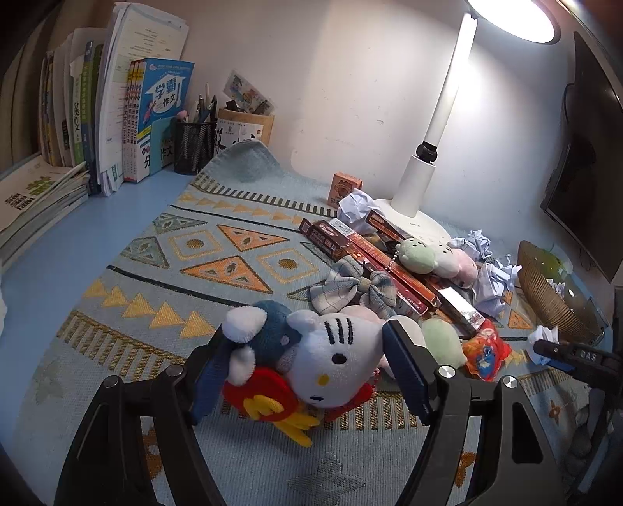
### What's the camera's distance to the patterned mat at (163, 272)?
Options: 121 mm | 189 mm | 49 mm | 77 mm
189 mm

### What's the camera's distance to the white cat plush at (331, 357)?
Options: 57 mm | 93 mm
93 mm

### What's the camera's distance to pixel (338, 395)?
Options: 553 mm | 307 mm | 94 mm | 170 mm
94 mm

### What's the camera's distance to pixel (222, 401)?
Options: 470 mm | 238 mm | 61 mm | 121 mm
121 mm

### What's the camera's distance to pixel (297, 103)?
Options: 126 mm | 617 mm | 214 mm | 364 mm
364 mm

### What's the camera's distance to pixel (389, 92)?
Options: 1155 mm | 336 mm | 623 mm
336 mm

